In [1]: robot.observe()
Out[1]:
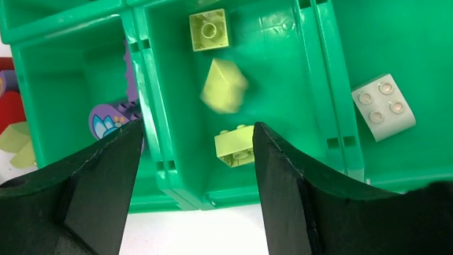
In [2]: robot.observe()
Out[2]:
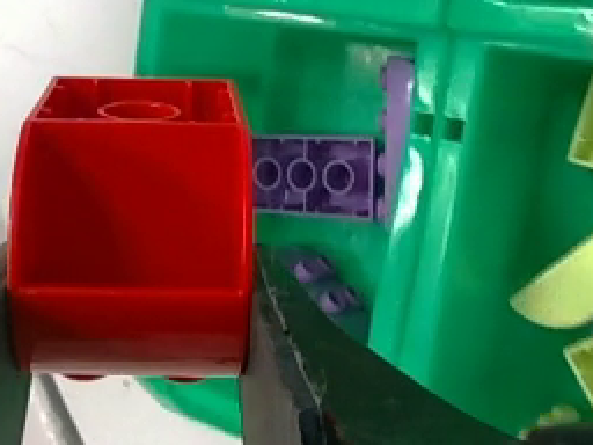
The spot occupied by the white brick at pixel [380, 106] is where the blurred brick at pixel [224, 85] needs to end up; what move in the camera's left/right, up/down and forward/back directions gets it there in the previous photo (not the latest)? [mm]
117 right, 16 down, 16 back
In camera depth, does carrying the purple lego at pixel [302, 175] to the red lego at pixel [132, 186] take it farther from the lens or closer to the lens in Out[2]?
closer
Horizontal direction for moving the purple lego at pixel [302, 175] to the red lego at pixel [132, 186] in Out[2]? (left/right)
left
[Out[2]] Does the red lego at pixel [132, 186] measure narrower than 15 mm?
No
